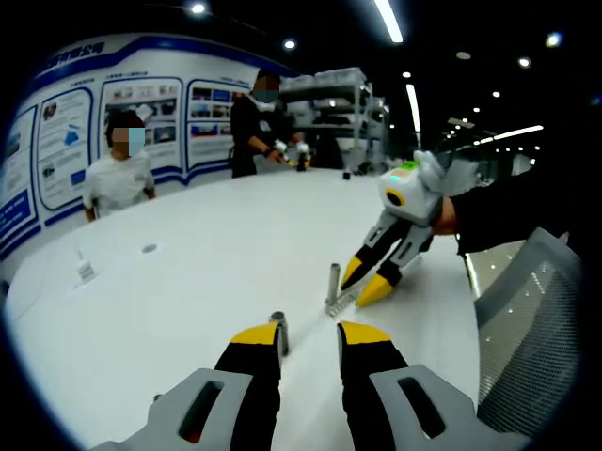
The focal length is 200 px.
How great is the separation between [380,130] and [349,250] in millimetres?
3262

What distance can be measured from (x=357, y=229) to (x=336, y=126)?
203.4 centimetres

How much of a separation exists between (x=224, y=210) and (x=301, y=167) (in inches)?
41.09

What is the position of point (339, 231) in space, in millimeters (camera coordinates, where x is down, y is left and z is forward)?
(2, -80, 461)

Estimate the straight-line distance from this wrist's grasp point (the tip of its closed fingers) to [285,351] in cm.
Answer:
8.8

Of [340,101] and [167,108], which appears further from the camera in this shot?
[340,101]

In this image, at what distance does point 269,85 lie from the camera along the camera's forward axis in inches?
48.27

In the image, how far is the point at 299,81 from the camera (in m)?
2.16

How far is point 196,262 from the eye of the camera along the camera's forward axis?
0.32 meters

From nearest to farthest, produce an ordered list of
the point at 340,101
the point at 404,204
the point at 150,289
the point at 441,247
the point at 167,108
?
the point at 404,204 < the point at 150,289 < the point at 441,247 < the point at 167,108 < the point at 340,101

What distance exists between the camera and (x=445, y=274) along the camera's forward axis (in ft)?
0.95

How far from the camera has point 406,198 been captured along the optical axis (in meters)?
0.20

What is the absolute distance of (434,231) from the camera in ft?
0.72

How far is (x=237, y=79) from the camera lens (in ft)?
6.35

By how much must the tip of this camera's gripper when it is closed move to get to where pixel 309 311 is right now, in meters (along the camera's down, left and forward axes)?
(0.041, -0.003, 0.117)

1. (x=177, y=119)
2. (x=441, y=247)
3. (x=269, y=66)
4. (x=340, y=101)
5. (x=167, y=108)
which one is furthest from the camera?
(x=340, y=101)

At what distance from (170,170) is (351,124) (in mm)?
2062

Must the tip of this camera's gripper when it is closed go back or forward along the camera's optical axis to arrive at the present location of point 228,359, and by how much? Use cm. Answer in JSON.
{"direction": "back", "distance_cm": 5.0}

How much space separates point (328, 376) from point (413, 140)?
18.637 feet

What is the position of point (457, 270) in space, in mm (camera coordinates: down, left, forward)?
(77, -297, 301)

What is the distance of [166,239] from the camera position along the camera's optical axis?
39.3cm

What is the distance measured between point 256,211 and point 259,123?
1059mm

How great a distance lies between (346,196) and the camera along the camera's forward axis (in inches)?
30.57

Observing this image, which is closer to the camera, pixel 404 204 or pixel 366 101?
pixel 404 204

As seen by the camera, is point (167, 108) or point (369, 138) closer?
point (167, 108)

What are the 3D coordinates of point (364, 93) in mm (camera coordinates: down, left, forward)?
(-1786, -774, 2067)

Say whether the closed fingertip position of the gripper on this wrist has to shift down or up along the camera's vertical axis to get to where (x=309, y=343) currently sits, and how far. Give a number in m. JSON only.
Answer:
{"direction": "down", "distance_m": 0.061}
